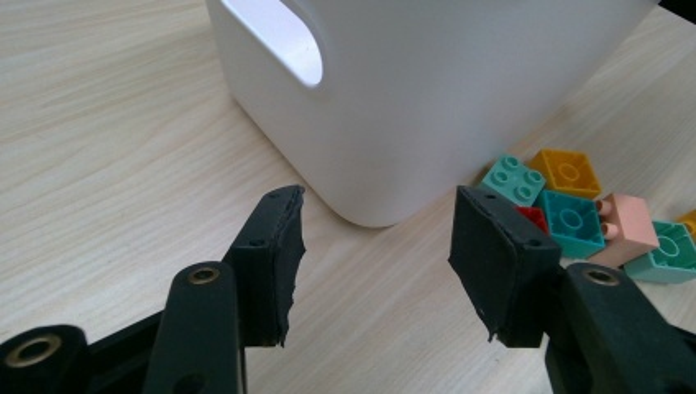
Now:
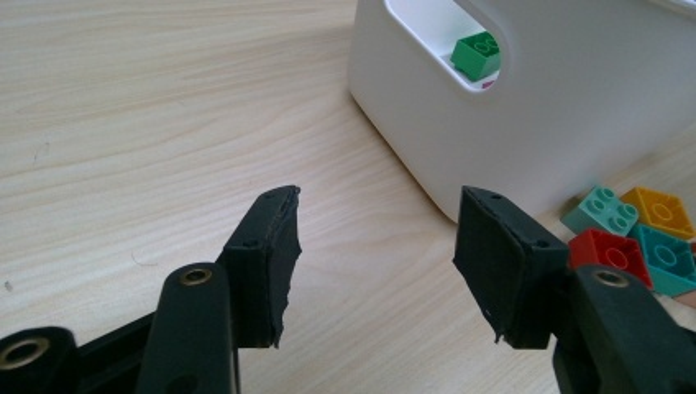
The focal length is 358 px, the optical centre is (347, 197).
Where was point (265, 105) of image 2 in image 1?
[140, 123]
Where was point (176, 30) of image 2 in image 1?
[32, 50]
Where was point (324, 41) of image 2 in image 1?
[208, 39]
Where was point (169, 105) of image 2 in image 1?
[25, 141]
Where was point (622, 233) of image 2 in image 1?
[528, 203]
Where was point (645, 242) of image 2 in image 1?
[550, 208]
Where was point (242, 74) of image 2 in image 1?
[113, 91]
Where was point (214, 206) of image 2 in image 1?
[80, 249]
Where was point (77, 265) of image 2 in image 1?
out of view
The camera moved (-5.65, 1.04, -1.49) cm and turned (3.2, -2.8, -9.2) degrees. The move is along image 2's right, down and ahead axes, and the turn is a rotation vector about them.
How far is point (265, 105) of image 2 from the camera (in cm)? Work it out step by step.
Match in image 1: (140, 123)
Lens distortion: small
Corrected for the turn = (140, 123) rotated by (-3.2, 2.8, 9.2) degrees = (177, 116)
Parallax in x = 177 − 265 = -88 px
Pixels from centre = 177 − 347 = -170 px
Depth = (focal length × move right − pixels from centre × move ahead) / parallax = (358 × (-5.65) − (-170) × (-1.49)) / (-88) = (-2022.7 − 253.3) / (-88) = -2276 / (-88) = 25.9 cm
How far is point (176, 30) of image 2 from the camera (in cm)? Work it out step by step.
Match in image 1: (32, 50)
Lens distortion: small
Corrected for the turn = (32, 50) rotated by (-3.2, 2.8, 9.2) degrees = (92, 34)
Parallax in x = 92 − 176 = -84 px
Pixels from centre = 92 − 347 = -255 px
Depth = (focal length × move right − pixels from centre × move ahead) / parallax = (358 × (-5.65) − (-255) × (-1.49)) / (-84) = (-2022.7 − 379.95) / (-84) = -2402.65 / (-84) = 28.6 cm
